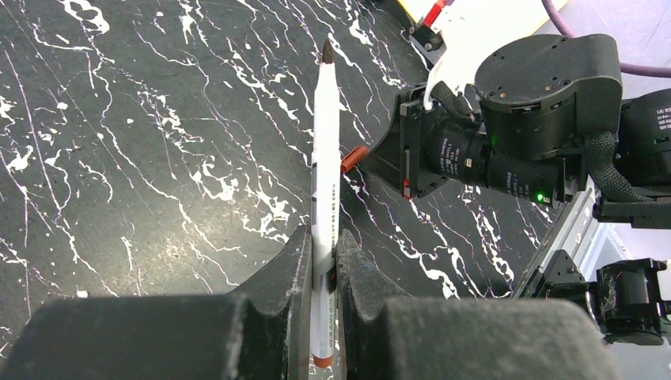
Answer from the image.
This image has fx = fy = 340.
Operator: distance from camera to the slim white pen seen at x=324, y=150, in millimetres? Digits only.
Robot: 114
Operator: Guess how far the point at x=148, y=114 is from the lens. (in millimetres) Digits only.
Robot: 306
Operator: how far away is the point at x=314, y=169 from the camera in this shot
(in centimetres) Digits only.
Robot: 11.9
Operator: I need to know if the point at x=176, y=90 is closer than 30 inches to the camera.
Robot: Yes.
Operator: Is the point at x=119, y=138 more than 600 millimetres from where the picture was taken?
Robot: No.
